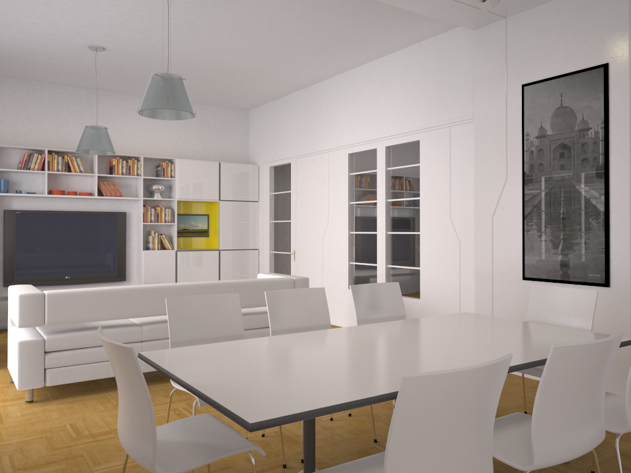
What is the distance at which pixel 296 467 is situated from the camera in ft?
10.0

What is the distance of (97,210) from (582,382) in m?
7.67

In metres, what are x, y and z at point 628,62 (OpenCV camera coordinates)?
(2.41, -1.25, 4.21)

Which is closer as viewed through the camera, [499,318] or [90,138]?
[499,318]

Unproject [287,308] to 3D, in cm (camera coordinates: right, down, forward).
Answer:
(-19, 56, 365)

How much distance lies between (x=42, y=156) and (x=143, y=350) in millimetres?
4398

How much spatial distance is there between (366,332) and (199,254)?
6102 millimetres

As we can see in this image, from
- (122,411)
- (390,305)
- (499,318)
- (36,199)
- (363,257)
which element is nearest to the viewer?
(122,411)

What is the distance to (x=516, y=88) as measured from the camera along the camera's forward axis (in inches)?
199

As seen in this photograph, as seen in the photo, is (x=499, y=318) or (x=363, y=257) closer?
(x=499, y=318)

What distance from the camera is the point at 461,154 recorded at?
5786mm

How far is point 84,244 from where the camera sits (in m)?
8.14

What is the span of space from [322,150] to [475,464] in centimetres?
641

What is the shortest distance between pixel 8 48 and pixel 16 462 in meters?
5.24

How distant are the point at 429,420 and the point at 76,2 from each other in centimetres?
521

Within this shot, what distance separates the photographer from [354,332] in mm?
3241

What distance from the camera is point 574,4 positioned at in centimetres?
457

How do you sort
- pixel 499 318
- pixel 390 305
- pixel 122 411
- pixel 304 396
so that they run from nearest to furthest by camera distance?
pixel 304 396 → pixel 122 411 → pixel 499 318 → pixel 390 305

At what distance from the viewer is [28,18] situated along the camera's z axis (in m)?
5.59

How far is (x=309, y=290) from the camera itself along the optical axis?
3.79 m

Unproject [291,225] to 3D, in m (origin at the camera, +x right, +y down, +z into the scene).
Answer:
(-0.37, 0.01, 8.62)

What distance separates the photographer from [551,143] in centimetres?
473

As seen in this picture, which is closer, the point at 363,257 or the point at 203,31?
the point at 203,31
